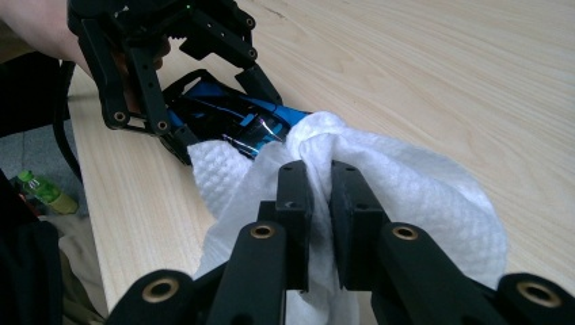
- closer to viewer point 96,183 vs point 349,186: point 349,186
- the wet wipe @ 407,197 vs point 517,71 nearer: the wet wipe @ 407,197
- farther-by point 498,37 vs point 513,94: 6 cm
